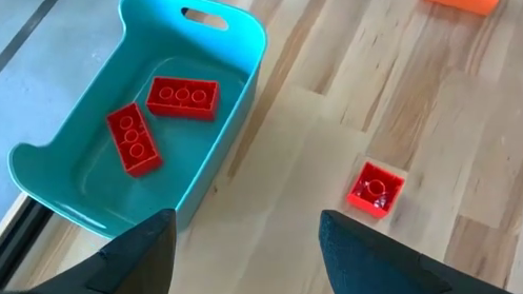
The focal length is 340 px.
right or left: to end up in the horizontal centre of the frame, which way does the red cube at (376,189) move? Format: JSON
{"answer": "left"}
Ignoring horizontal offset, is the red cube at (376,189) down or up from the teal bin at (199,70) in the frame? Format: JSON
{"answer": "down"}
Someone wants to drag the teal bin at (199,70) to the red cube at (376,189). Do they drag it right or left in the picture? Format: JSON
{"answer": "right"}
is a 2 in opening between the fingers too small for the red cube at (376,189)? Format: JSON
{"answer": false}
